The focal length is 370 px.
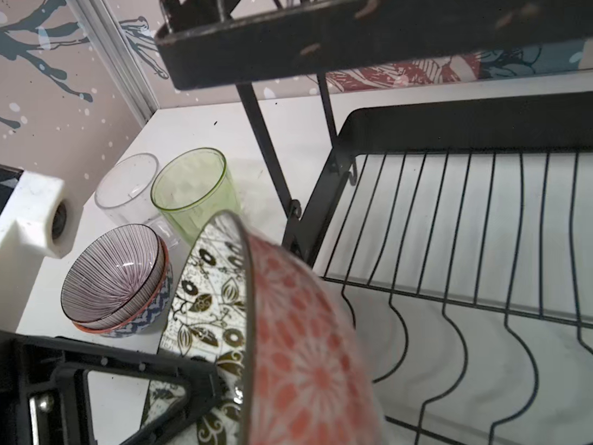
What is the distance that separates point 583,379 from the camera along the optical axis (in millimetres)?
246

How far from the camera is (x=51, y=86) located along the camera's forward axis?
21.56 inches

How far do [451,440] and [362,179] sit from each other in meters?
0.226

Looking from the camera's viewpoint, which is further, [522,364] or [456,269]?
[456,269]

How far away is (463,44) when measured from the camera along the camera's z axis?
10.3cm

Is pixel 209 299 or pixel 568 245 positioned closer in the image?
pixel 209 299

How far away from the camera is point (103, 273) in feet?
1.183

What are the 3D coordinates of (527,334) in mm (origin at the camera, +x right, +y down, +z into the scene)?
(142, 69, 267)

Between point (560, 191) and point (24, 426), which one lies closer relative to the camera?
point (24, 426)

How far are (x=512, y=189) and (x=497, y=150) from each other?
41 mm

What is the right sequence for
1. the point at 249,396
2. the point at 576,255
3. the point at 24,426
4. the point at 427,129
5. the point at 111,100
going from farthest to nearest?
the point at 111,100 → the point at 427,129 → the point at 576,255 → the point at 24,426 → the point at 249,396

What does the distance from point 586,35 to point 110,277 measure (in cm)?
38.4

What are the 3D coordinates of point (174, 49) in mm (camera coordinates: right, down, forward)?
(-42, -55, 124)

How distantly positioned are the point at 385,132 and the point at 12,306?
0.344 m

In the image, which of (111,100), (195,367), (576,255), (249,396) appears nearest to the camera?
(249,396)

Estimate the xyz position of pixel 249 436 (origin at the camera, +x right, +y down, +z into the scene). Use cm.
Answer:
(-0.9, 3.9, 6.8)

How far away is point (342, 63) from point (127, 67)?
26.41 inches

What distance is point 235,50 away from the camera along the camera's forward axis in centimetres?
11.9

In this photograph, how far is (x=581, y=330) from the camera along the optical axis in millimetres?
261

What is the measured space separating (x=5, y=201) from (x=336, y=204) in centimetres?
28.2

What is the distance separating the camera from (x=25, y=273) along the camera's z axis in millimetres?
149

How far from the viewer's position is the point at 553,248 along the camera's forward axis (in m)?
0.303

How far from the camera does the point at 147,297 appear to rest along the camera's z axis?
0.302 meters
